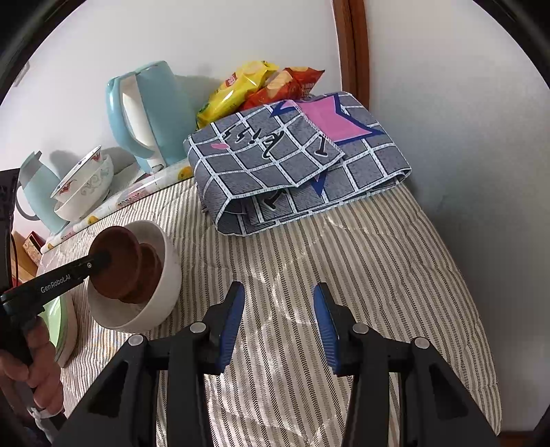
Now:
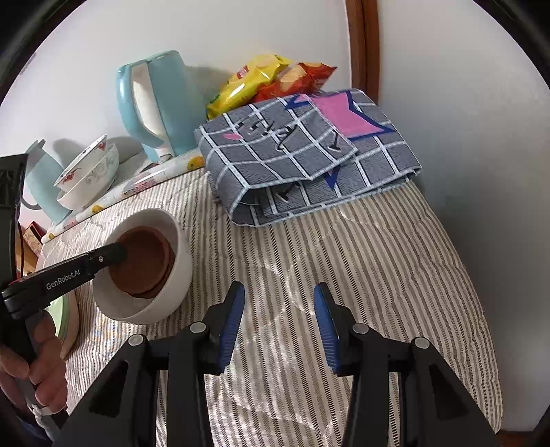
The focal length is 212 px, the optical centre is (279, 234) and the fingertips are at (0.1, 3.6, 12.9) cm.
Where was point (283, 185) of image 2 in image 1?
[268, 194]
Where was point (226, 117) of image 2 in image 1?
[213, 126]
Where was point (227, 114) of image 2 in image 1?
[214, 123]
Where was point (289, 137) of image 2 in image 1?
[275, 144]
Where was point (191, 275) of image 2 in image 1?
[180, 284]
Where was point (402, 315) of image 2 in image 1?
[391, 322]
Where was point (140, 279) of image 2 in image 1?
[132, 288]
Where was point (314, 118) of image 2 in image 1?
[300, 124]
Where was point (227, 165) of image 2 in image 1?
[212, 175]
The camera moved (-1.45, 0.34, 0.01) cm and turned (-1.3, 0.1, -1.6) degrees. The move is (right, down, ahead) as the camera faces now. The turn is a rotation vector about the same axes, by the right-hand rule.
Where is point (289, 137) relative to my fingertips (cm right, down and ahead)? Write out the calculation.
In image 1: (275, 144)
Lens distortion: too large to triangulate
Depth by eye ≈ 25.4 cm
Right of the camera ≈ 1.3 cm
Down from the camera ≈ -12.5 cm
Offset = (right, down, depth) − fingertips = (1.3, -12.5, 25.4) − (0.1, 3.6, 12.9) = (1.2, -16.1, 12.5) cm
Would closing now pinch that exact spot? no
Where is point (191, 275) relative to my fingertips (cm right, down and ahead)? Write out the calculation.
In image 1: (180, 284)
Lens distortion: too large to triangulate
Depth by eye ≈ 18.4 cm
Right of the camera ≈ -8.3 cm
Down from the camera ≈ 3.9 cm
Offset = (right, down, depth) − fingertips = (-8.3, 3.9, 18.4) − (0.1, 3.6, 12.9) = (-8.4, 0.3, 5.5) cm
Would closing now pinch that exact spot? no
